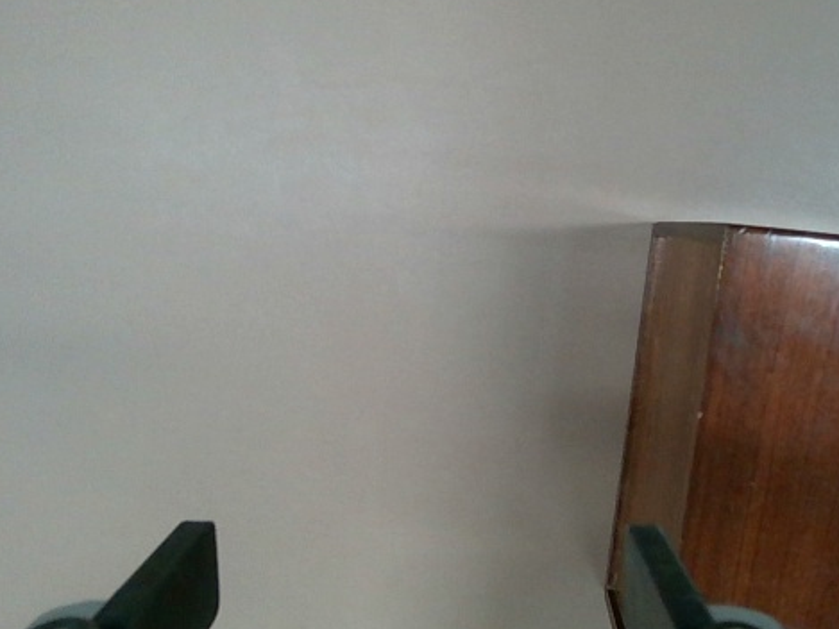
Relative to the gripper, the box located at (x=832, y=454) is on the right.
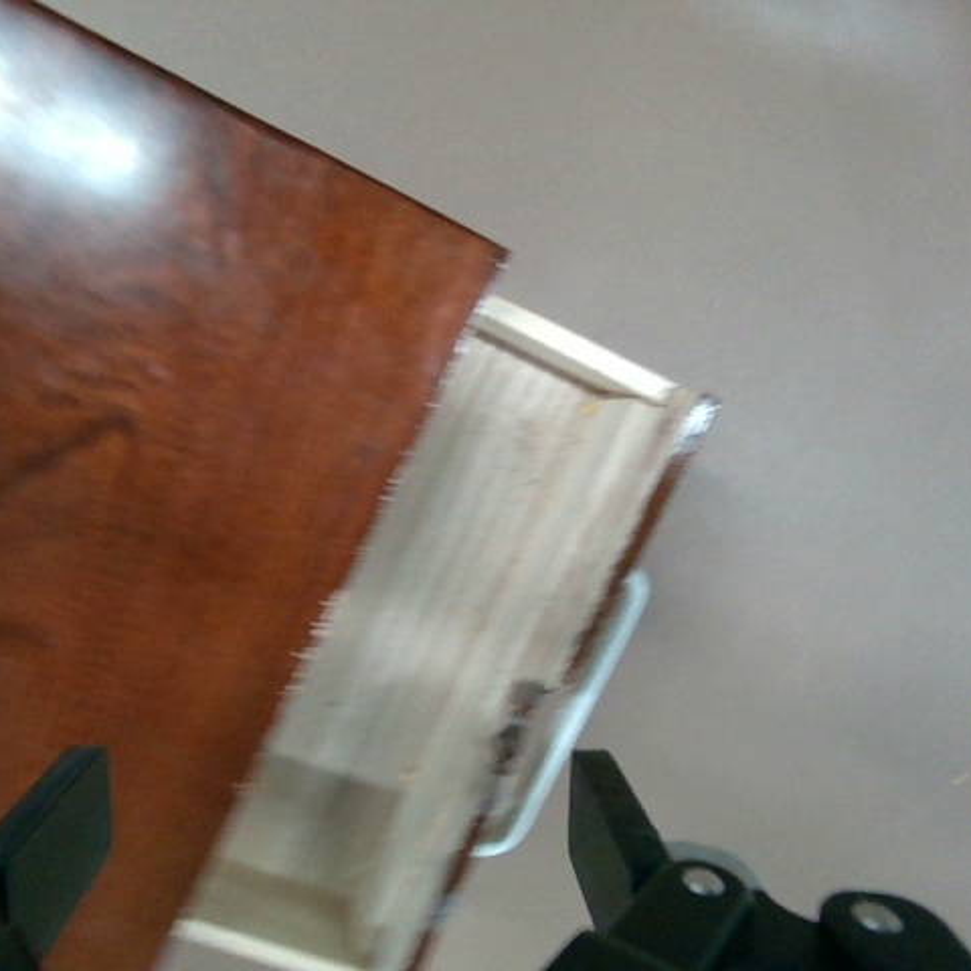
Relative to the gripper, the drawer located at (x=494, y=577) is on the right.
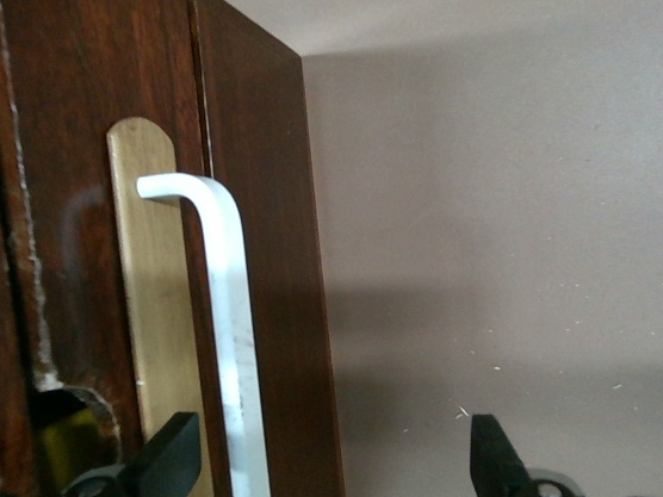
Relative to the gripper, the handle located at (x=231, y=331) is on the left.
